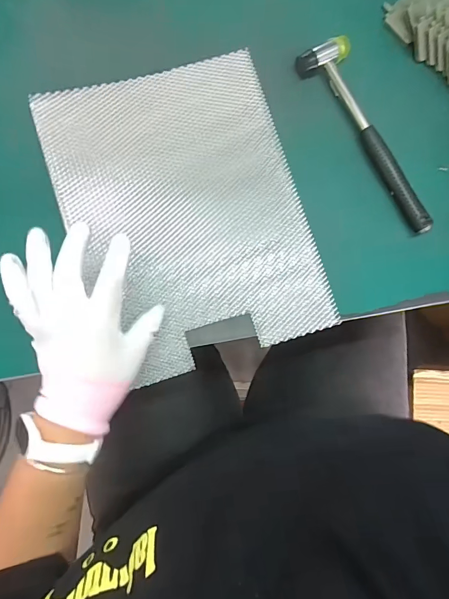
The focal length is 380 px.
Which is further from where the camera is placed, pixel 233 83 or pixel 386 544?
pixel 233 83

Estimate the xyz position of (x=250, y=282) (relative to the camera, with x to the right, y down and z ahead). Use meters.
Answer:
(0.029, -0.019, 0.425)

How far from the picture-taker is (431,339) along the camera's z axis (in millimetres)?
1123

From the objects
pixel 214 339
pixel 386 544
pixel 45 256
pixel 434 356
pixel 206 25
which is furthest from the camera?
pixel 434 356

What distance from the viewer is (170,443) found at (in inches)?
19.48

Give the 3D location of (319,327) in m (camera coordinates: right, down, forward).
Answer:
(0.103, 0.031, 0.417)

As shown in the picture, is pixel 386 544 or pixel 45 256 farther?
pixel 45 256

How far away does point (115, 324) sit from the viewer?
334mm

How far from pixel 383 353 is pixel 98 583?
469mm

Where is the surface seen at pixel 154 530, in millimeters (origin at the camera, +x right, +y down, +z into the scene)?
(-46, 153, 255)

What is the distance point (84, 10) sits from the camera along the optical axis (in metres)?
0.479

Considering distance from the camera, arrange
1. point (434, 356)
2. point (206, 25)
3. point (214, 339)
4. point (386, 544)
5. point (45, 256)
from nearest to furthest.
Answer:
point (386, 544), point (45, 256), point (214, 339), point (206, 25), point (434, 356)

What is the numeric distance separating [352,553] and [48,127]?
45.5cm

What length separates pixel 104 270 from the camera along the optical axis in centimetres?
32.4

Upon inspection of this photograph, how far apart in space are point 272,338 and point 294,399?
187mm

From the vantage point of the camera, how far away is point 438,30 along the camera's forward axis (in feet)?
1.419

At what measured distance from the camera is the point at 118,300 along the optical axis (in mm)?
330

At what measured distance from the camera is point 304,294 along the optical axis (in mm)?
422

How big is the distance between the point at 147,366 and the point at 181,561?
20.2 centimetres

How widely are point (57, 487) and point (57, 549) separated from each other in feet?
0.158

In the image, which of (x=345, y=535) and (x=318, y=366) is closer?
(x=345, y=535)

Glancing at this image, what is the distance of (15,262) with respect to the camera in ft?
1.058

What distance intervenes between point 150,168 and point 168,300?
151 millimetres
